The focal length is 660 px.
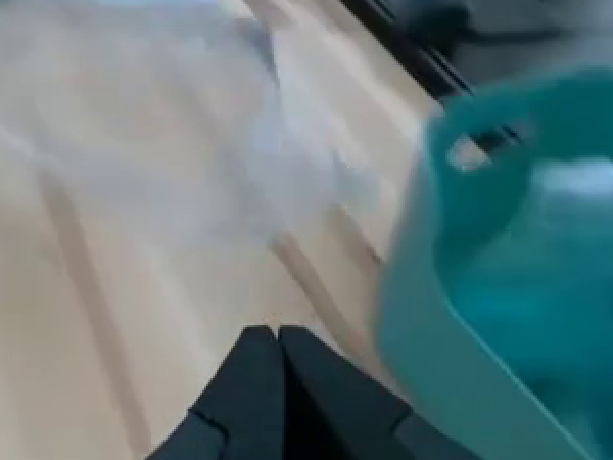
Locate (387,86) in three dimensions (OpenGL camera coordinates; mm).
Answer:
(61, 112, -540)

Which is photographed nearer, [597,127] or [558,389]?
[558,389]

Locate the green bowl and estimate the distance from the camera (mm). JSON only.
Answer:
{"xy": [544, 297], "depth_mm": 306}

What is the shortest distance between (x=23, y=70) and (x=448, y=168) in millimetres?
293

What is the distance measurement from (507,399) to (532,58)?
7.110 feet

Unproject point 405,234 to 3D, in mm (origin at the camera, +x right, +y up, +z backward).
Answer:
(43, -2, -304)

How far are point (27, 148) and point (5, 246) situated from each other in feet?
0.27

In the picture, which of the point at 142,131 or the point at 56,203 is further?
the point at 142,131

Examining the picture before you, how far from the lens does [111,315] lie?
12.61 inches

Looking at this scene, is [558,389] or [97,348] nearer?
[97,348]

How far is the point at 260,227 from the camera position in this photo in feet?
1.29

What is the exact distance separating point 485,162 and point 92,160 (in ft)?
0.73

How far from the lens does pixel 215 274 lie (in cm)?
35.7

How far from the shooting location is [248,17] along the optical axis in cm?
56.1

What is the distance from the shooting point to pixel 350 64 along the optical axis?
54.9 centimetres

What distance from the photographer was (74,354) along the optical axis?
299mm

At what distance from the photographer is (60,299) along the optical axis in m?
0.32

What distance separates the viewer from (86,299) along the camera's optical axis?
32.3 centimetres
